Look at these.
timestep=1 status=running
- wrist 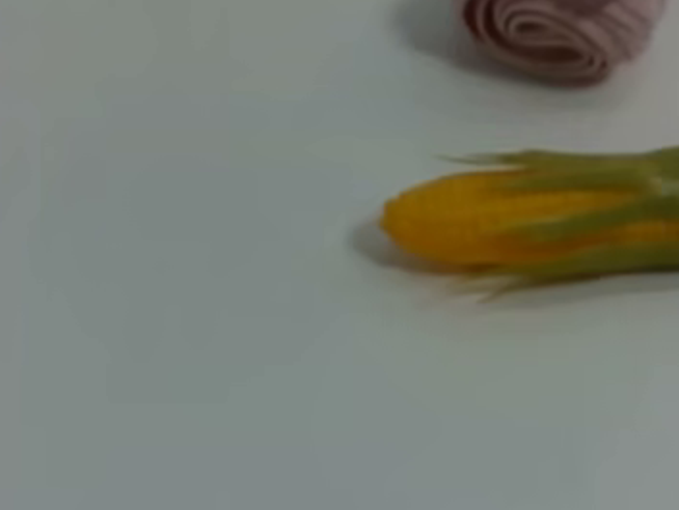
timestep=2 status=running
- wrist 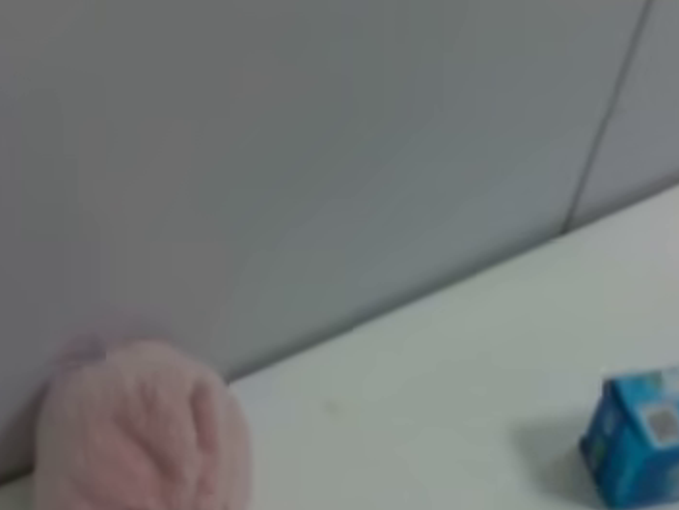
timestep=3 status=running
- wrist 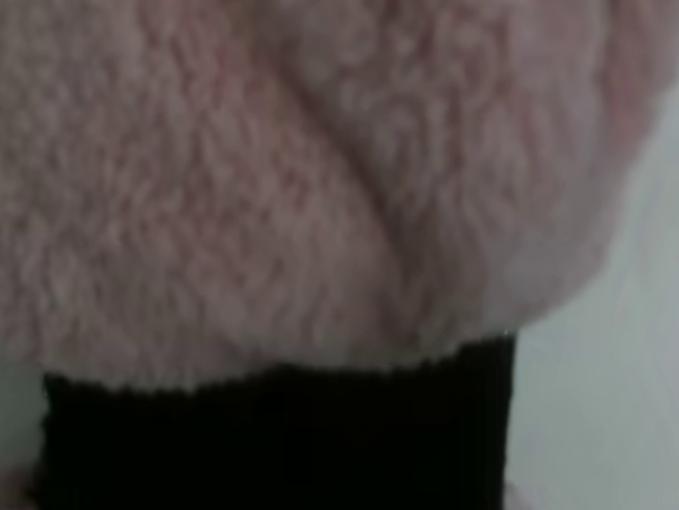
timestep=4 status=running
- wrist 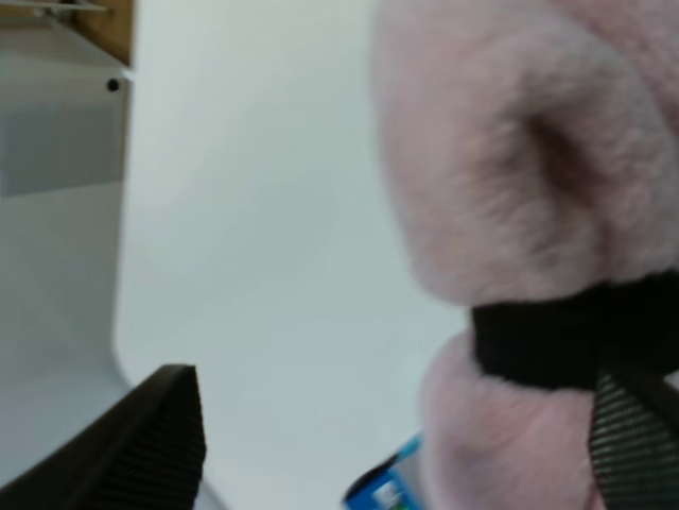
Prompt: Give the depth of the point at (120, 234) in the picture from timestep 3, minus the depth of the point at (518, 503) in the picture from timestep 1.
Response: -11.2 inches.

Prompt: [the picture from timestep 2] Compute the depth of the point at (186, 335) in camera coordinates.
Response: 21.0 inches.

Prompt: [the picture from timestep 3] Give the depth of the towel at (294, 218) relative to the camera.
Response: 3.8 inches.

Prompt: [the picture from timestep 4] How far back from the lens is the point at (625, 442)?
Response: 3.8 inches.

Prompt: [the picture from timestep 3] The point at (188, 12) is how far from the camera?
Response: 3.6 inches.

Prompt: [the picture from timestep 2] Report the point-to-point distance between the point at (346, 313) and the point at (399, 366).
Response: 2.3 inches.

